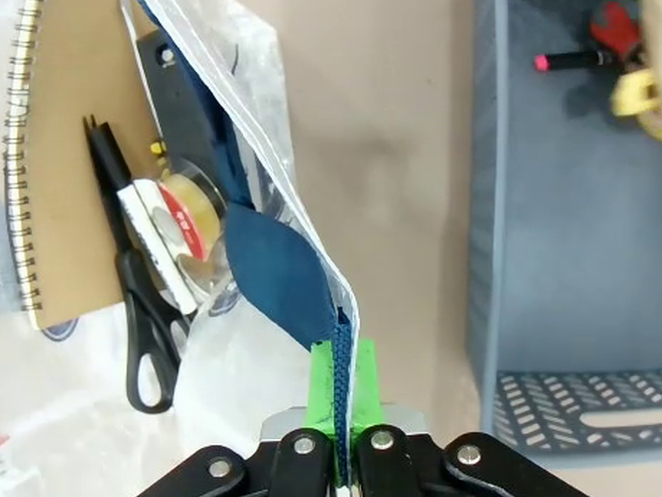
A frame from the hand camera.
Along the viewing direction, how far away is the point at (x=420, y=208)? Roughly 36.1 cm.
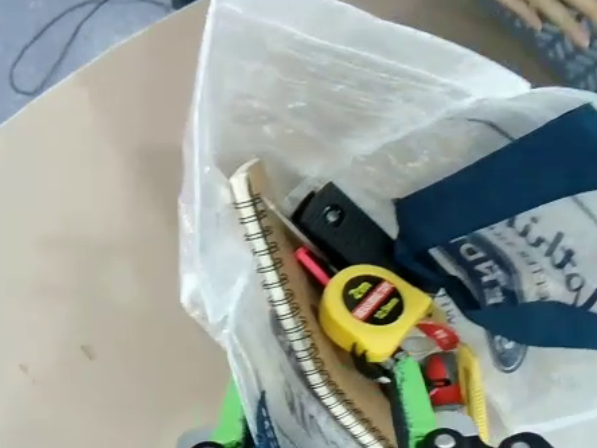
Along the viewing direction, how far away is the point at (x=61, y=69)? Roughly 115.0 cm.
